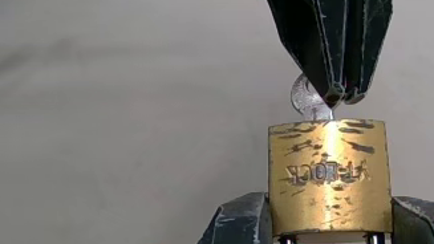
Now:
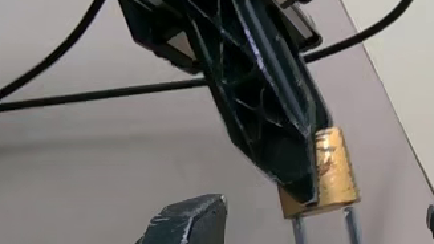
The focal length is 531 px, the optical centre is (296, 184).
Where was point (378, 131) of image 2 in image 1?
out of view
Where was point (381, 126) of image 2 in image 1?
out of view
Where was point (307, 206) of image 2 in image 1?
moved
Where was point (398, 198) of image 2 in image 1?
out of view
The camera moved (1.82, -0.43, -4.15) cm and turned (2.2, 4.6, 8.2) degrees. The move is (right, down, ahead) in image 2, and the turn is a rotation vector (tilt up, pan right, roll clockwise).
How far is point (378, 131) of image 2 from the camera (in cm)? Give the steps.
Match in image 1: out of view, so can't triangulate
Depth ≈ 39.7 cm
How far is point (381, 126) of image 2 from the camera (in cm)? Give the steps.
Match in image 1: out of view, so can't triangulate
Depth ≈ 40.1 cm
